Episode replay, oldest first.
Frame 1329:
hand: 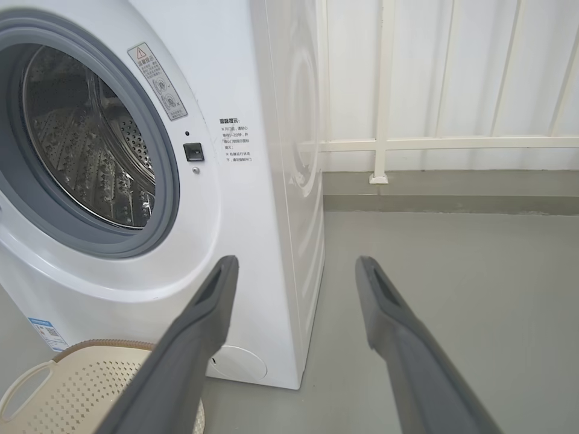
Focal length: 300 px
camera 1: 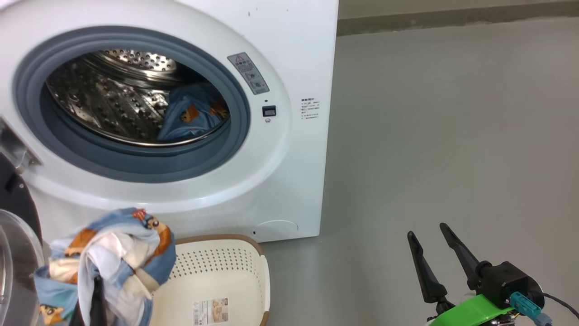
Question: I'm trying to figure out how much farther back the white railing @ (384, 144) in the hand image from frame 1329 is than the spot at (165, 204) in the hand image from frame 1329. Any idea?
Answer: Around 25.8 inches

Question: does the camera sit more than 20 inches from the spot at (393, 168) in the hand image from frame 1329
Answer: Yes

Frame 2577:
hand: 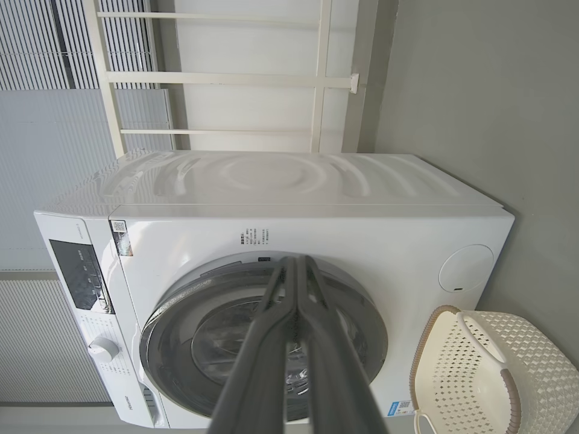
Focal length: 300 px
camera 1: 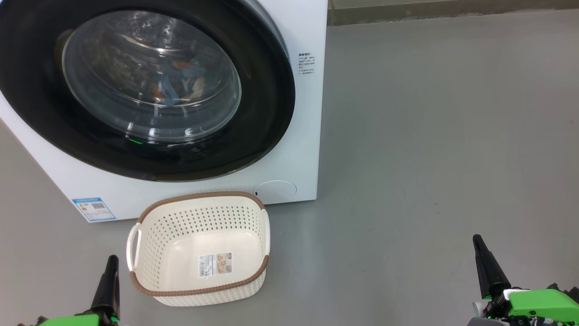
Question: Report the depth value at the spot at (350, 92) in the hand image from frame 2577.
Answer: Around 45.0 inches

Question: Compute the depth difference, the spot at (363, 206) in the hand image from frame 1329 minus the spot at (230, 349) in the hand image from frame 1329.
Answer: Around 23.0 inches

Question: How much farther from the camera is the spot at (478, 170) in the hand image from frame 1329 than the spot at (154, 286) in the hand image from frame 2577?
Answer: 25.1 inches

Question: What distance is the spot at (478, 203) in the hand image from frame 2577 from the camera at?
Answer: Around 20.5 inches

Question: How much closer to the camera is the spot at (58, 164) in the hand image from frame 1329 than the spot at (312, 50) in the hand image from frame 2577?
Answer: 21.5 inches

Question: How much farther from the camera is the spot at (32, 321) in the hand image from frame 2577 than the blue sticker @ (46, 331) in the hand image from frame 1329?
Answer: 33.6 inches

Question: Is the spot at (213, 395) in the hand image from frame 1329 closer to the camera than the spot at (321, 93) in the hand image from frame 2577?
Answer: Yes

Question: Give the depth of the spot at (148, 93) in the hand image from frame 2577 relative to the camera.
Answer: Around 41.5 inches

